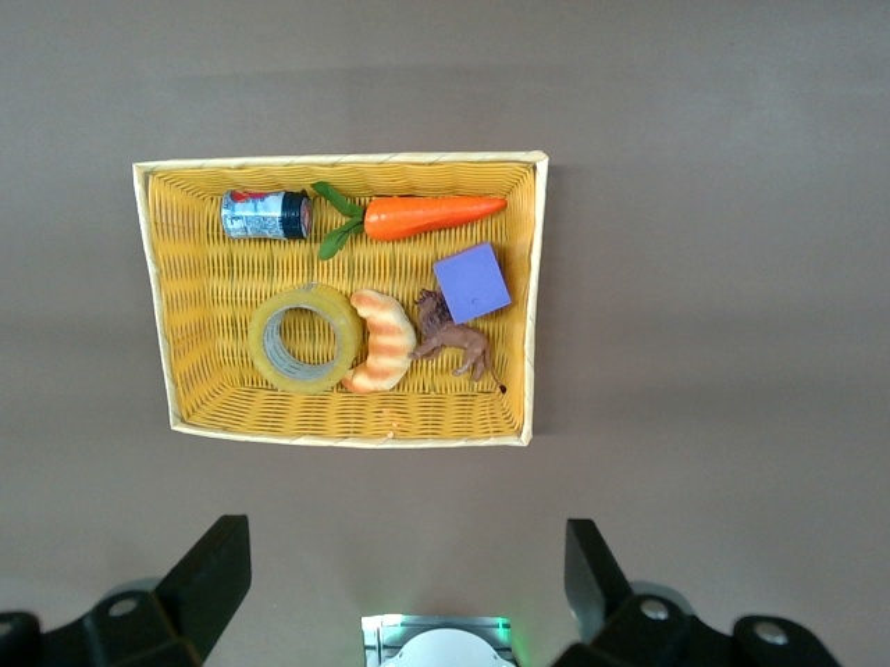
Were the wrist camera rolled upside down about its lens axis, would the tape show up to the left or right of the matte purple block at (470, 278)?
right
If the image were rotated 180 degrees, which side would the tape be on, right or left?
right
